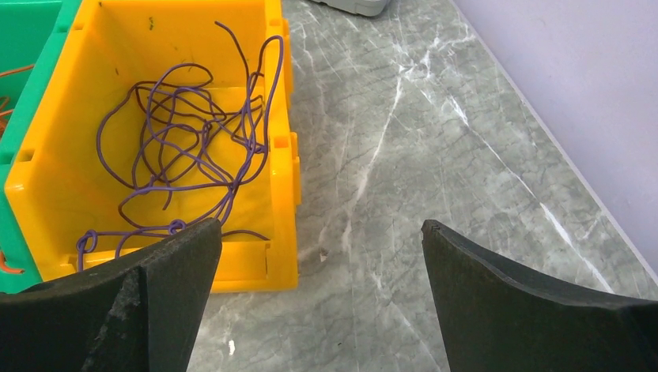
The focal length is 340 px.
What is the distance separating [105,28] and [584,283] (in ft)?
1.108

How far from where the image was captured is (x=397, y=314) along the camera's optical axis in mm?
200

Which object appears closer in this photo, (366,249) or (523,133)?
(366,249)

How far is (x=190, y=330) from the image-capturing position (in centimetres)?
12.0

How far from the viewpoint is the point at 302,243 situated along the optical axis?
22.0cm

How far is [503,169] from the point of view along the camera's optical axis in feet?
0.822

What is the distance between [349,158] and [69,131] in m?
0.167

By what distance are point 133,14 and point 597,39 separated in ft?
1.059

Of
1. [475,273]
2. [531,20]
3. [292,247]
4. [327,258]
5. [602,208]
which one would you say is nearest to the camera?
[475,273]

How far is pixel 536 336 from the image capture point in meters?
0.065

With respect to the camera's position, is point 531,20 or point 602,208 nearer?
point 602,208

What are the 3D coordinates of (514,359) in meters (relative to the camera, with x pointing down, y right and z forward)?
(0.038, 0.040, 0.073)

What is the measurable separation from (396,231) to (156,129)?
0.188m

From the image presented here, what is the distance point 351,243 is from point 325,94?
0.129m

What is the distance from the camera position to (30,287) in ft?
0.252

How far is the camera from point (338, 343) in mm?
192

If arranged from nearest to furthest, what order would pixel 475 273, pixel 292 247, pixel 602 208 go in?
pixel 475 273 < pixel 292 247 < pixel 602 208

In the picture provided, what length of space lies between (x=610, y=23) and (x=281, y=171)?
0.258 m

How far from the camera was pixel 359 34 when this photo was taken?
0.320 meters

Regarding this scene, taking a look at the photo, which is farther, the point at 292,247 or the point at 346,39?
the point at 346,39

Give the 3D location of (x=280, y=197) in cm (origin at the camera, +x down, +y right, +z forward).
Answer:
(0.5, -2.2, 15.8)

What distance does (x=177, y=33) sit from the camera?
22.8 cm

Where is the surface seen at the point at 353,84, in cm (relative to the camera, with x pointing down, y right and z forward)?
(-8.5, 2.0, 28.8)
